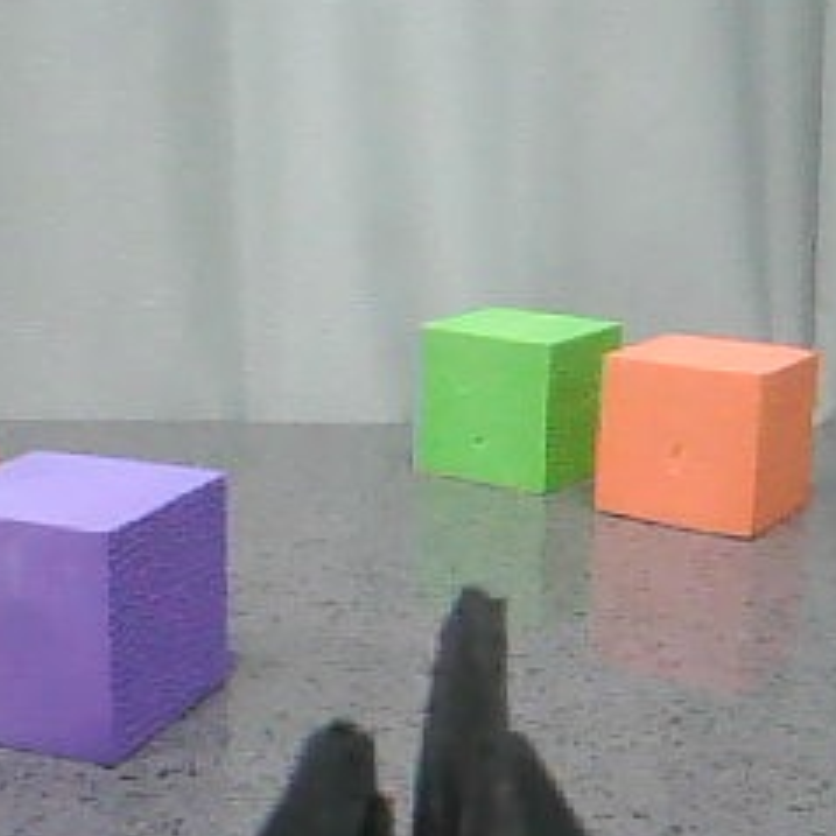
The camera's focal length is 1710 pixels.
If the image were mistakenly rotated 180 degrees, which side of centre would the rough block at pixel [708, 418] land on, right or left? left
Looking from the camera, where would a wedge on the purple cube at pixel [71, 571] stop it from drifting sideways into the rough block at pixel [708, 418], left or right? right
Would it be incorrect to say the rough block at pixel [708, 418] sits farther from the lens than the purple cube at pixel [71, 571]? no
